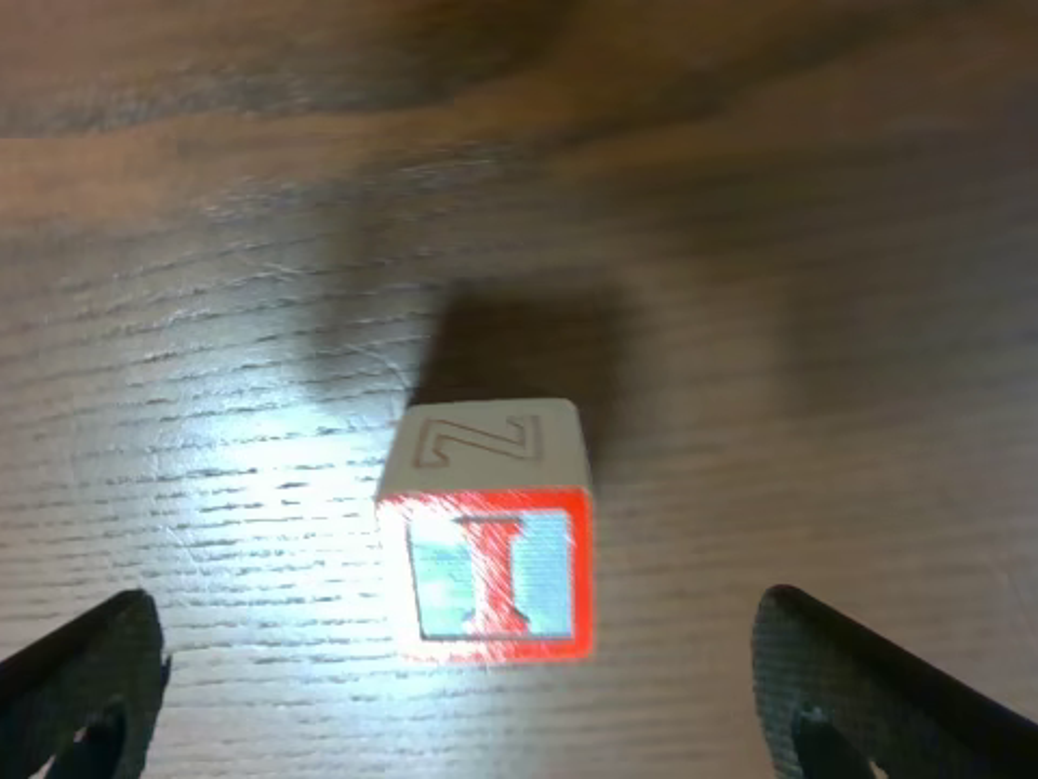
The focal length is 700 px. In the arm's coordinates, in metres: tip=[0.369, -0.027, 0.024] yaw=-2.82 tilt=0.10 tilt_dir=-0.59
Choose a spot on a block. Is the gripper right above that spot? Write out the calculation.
Block: pixel (485, 496)
Spot straight below the gripper: (449, 613)
Gap right in the picture ≈ 0.005 m
Gap up in the picture ≈ 0.019 m
Picture right, in the arm's axes = (cos(yaw), sin(yaw)) = (cos(-2.82), sin(-2.82)) = (-0.949, -0.316)
Picture up, in the arm's axes = (-sin(yaw), cos(yaw)) = (0.316, -0.949)
Move = gap right × picture right + gap up × picture up = 0.005 × (-0.949, -0.316) + 0.019 × (0.316, -0.949) = (0.001, -0.020) m
Goal = tip + move = (0.369, -0.027) + (0.001, -0.020) = (0.370, -0.047) m
Length of the move = √(0.001² + (-0.020)²) = 0.02002 m
Lined up (within 0.02 m)? 0.02002 ≥ 0.02, so no
